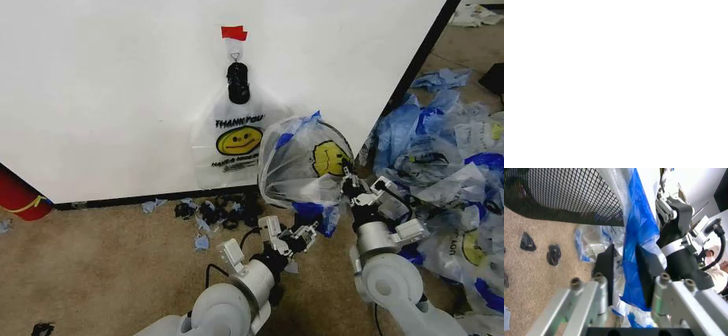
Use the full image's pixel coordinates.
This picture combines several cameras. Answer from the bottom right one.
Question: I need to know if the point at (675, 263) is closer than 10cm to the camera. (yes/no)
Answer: no

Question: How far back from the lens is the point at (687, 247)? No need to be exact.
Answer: 20cm

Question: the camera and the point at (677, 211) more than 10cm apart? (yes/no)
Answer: yes

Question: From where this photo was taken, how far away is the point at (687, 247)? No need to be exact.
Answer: 20cm

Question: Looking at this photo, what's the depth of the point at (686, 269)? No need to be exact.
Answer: 19cm

